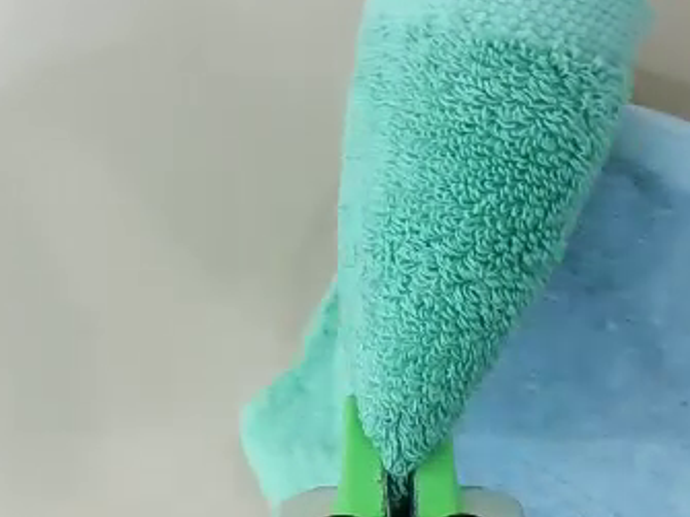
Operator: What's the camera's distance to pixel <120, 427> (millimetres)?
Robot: ~407 millimetres
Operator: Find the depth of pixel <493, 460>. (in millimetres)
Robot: ~275 millimetres
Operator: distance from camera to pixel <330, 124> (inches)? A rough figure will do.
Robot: ~13 inches
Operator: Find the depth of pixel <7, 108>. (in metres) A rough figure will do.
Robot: ~0.44 metres
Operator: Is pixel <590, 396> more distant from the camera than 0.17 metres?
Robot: yes
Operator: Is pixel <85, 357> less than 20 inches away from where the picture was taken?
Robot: yes
